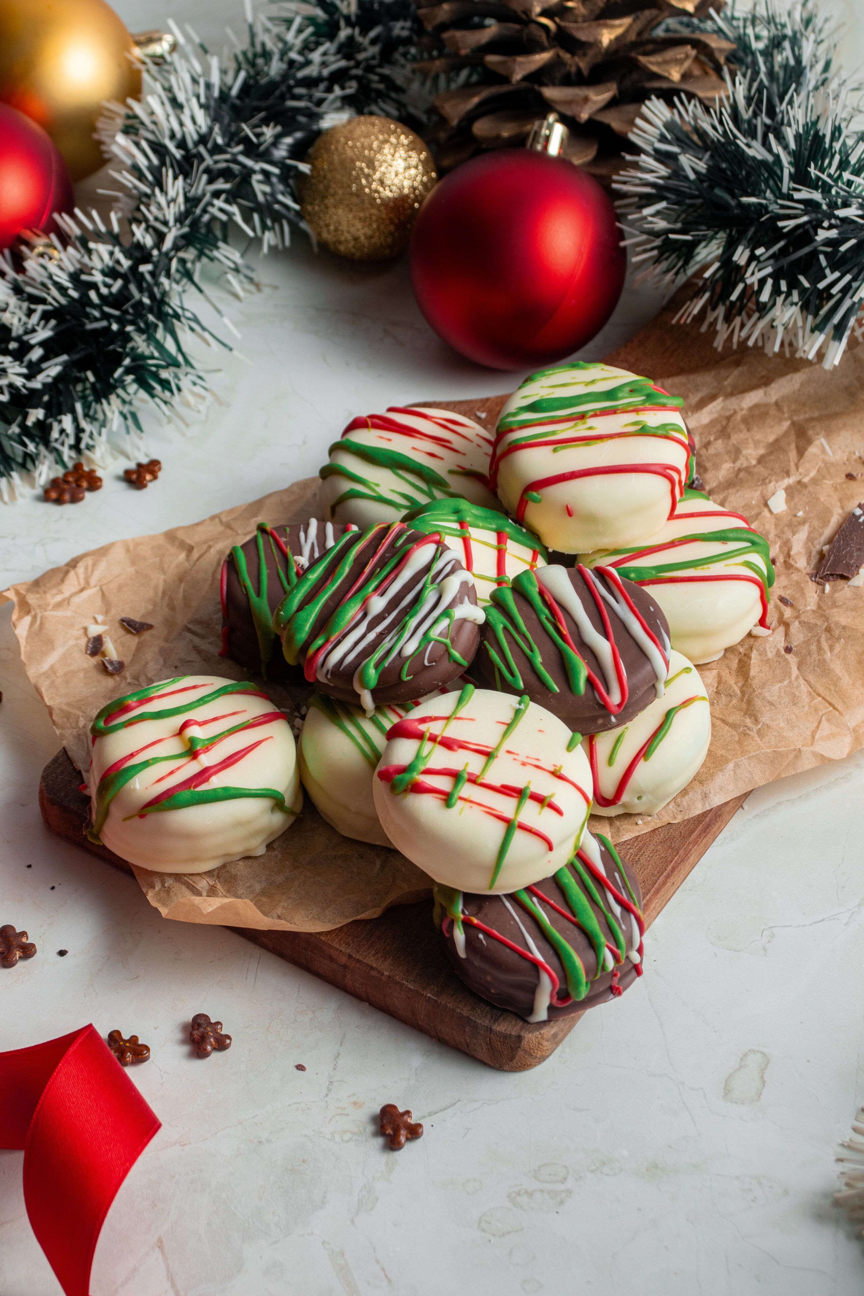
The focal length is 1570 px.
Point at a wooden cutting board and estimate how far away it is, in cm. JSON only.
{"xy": [412, 937], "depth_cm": 34.9}
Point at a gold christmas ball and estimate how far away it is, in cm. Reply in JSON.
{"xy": [366, 187], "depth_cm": 48.6}
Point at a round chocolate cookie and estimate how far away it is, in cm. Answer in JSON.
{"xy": [382, 616], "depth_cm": 35.3}
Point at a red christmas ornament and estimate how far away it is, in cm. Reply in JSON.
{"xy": [517, 259], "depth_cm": 44.4}
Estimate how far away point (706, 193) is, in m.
0.437
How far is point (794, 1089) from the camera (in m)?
0.340
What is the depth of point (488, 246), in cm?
44.5
